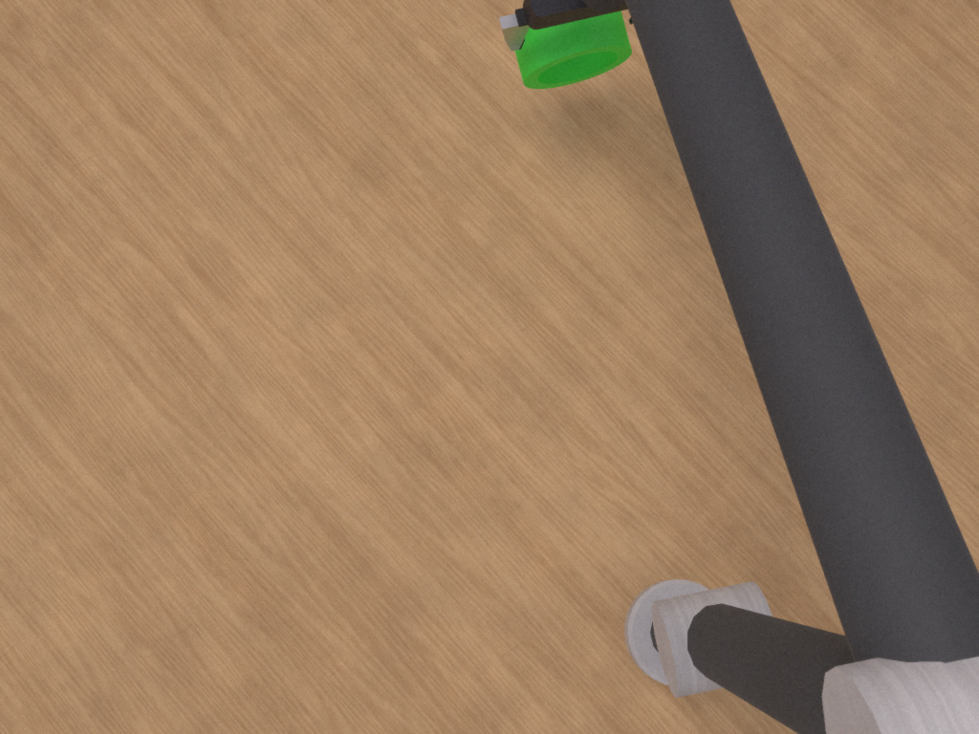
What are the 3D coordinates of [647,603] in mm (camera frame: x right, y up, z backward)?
(151, -226, -994)

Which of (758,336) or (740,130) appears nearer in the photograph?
(758,336)

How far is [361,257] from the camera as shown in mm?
1108

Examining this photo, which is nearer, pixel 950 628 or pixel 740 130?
pixel 950 628

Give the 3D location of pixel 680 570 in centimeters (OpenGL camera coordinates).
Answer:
(18.9, -20.2, -103.5)

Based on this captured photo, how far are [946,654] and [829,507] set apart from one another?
0.244 feet

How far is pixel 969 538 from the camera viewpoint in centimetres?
104.1

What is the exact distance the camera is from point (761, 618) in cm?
67.4

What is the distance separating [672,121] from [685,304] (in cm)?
52.2

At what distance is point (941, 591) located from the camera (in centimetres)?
40.5

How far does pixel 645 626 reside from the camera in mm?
990

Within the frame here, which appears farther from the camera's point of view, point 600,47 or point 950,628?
point 600,47

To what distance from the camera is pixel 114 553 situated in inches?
41.02

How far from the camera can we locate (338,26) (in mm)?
1168

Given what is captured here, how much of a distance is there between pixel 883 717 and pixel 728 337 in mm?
738

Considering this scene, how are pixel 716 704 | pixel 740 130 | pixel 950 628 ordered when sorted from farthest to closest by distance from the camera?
pixel 716 704, pixel 740 130, pixel 950 628

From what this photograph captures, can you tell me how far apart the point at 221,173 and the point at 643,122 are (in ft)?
1.519

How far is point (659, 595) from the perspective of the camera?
996 millimetres

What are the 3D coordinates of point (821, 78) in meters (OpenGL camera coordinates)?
(0.366, 0.318, -1.150)

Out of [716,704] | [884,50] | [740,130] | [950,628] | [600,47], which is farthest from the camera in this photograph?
[884,50]

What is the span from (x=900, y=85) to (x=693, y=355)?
38.8 cm

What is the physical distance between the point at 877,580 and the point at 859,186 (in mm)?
799

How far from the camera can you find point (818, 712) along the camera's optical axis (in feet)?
1.597
